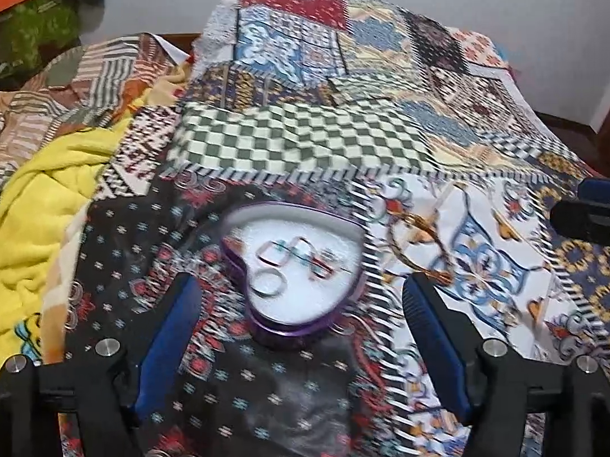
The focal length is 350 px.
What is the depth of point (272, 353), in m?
0.194
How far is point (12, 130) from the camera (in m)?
0.547
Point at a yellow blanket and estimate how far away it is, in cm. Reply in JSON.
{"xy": [37, 232], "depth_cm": 29.1}
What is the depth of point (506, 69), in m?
0.732
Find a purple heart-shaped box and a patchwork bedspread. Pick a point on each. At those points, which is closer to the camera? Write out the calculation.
Purple heart-shaped box: pixel (296, 272), depth ~ 22.0 cm
Patchwork bedspread: pixel (328, 143), depth ~ 33.6 cm
Depths: 22.0 < 33.6
Closer: purple heart-shaped box
